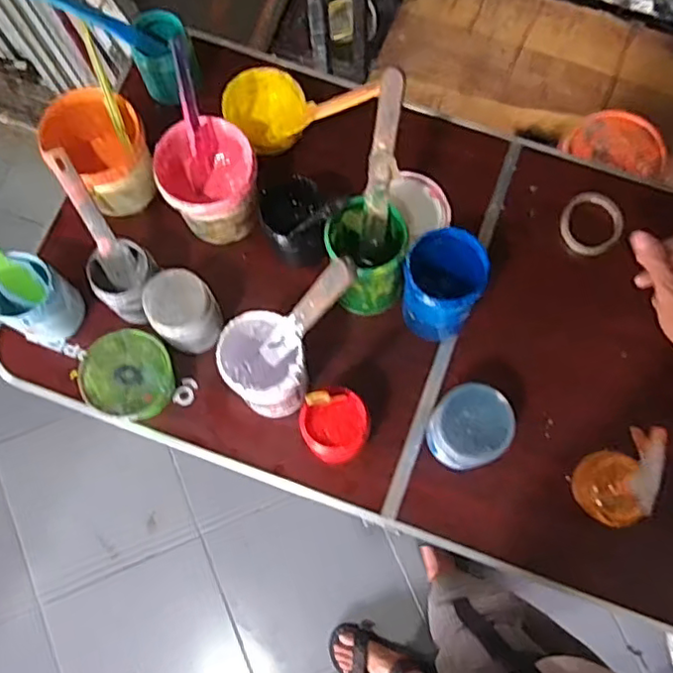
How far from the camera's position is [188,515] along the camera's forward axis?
4.783ft

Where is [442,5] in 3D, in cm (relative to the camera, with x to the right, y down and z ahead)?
(27.6, -84.7, 164.8)

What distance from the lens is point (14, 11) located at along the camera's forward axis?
55.56 inches

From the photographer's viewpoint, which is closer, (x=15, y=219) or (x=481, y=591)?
(x=481, y=591)

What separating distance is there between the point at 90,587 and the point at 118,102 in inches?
43.18

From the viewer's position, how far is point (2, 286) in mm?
789

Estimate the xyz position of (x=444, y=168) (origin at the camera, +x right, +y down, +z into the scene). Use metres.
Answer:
(0.168, -0.256, 0.967)

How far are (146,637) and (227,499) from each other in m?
0.360

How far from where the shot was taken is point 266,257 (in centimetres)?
89.6

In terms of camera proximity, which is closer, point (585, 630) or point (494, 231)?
point (494, 231)

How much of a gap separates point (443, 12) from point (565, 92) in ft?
1.257

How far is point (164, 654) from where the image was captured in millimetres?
1385

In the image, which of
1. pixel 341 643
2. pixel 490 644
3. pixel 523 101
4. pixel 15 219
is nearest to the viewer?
pixel 490 644

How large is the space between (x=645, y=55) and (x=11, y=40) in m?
1.556

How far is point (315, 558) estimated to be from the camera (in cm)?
150.3

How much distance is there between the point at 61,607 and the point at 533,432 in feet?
3.845

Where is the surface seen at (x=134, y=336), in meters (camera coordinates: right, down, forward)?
(-0.260, 0.003, 0.803)

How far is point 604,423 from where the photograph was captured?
806 millimetres

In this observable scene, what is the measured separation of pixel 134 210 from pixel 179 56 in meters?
0.274

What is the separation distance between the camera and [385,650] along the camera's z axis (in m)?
1.314

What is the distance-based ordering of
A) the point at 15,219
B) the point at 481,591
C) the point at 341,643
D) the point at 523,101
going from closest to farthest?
the point at 481,591
the point at 341,643
the point at 523,101
the point at 15,219

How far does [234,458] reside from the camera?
0.820 m

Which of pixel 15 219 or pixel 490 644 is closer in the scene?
pixel 490 644
